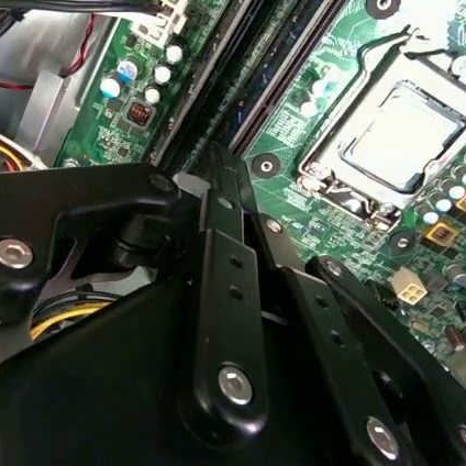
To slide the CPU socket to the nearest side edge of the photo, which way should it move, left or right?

Right

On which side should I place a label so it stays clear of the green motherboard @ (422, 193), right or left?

Left

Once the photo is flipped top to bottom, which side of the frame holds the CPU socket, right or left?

Right

